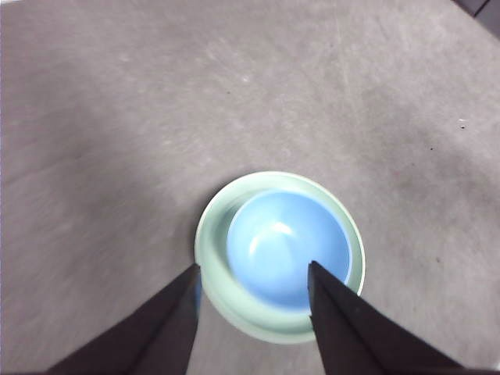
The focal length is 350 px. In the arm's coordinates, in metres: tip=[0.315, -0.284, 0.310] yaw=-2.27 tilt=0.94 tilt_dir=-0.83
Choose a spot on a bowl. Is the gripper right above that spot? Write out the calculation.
Bowl: pixel (285, 246)
Spot straight below the gripper: (207, 367)
Gap right in the picture ~ 0.084 m
Gap up in the picture ~ 0.132 m
Picture right, in the arm's axes = (cos(yaw), sin(yaw)) = (cos(-2.27), sin(-2.27)) = (-0.644, -0.765)
Picture up, in the arm's axes = (-sin(yaw), cos(yaw)) = (0.765, -0.644)
Move = gap right * picture right + gap up * picture up = 0.084 * (-0.644, -0.765) + 0.132 * (0.765, -0.644) = (0.047, -0.149) m
New position = tip + move = (0.315, -0.284) + (0.047, -0.149) = (0.362, -0.433) m
Distance to move = sqrt(0.047**2 + (-0.149)**2) = 0.156 m
Lined up (within 0.02 m)? 0.156 >= 0.02, so no
